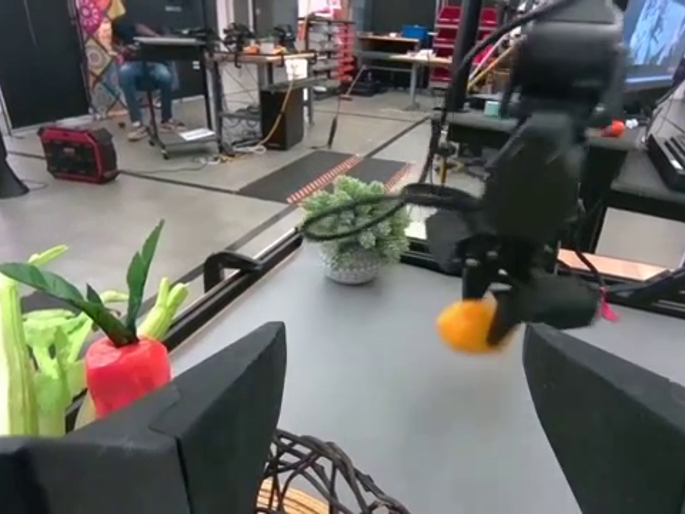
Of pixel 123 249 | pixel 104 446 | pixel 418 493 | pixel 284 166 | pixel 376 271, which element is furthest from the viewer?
pixel 284 166

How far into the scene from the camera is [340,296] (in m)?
0.612

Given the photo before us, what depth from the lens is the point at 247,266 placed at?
634 millimetres

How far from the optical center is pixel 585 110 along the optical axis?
0.308 metres

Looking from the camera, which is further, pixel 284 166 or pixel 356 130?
pixel 356 130

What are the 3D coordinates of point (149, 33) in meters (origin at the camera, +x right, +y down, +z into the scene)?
(-1.482, -1.716, 3.622)

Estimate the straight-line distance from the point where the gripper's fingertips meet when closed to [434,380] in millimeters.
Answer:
383

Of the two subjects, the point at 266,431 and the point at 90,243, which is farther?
the point at 90,243

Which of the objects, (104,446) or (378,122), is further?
(378,122)

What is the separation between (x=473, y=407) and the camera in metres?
0.433

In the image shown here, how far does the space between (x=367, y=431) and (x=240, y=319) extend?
22.6cm

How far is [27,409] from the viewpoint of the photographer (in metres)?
0.243

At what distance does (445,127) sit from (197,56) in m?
3.315

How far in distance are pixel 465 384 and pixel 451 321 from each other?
74 millimetres

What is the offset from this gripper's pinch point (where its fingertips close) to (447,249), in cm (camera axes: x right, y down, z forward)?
(6.6, -2.6, 24.9)

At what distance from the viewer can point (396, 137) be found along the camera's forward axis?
4.608 m

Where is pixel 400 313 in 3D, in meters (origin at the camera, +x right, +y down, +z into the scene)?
(0.073, 0.070, 0.575)

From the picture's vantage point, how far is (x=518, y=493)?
0.352 m

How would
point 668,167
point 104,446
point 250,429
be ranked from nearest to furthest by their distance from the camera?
point 104,446 < point 250,429 < point 668,167

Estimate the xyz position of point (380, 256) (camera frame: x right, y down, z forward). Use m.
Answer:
(0.049, -0.001, 0.589)

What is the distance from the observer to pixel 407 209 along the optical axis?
0.606 meters

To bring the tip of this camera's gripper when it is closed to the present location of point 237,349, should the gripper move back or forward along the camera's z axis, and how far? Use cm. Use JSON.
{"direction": "back", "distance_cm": 1.9}

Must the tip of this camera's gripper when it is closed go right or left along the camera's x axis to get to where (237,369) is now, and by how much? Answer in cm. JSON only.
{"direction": "left", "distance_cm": 3.3}

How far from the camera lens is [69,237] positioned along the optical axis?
260.4 centimetres

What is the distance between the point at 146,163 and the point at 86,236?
1.352 metres

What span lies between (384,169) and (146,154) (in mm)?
2026

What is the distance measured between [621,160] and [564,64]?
0.722 meters
